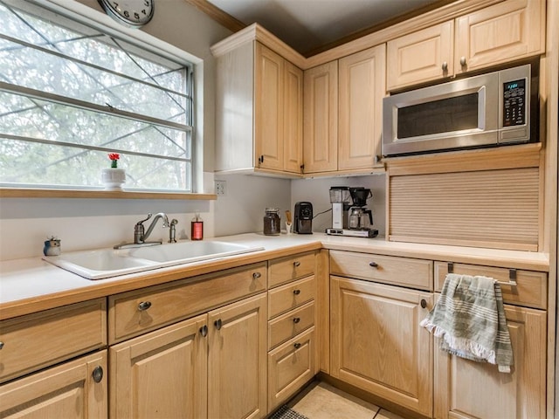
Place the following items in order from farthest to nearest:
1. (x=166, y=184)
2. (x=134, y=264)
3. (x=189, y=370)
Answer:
(x=166, y=184), (x=134, y=264), (x=189, y=370)

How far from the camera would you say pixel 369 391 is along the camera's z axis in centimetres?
171

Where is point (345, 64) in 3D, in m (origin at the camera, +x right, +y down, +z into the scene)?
(0.47, -1.04, 2.11)

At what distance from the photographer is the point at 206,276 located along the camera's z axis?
4.03 ft

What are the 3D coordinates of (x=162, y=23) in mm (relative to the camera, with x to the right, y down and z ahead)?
(-707, -1131, 1795)

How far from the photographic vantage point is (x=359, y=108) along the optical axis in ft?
6.73

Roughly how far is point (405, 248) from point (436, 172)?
0.57 meters

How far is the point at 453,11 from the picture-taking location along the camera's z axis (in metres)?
1.67

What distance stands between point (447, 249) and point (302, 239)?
2.78 feet

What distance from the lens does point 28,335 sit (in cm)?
78

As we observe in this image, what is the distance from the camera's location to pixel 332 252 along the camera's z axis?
1.86 metres

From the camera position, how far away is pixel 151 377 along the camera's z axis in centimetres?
105

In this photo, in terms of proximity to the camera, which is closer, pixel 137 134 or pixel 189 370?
pixel 189 370

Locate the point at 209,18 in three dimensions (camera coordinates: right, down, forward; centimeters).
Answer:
(-49, -132, 205)

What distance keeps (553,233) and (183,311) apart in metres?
1.50

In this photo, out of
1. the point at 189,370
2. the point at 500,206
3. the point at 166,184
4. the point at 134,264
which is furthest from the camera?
the point at 166,184

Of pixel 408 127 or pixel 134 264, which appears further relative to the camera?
pixel 408 127

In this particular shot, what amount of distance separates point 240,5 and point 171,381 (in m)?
2.23

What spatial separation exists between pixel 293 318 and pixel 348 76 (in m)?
1.67

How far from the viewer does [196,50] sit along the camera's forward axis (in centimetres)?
200

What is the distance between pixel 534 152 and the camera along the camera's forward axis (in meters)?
1.53

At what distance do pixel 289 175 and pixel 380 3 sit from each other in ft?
4.29
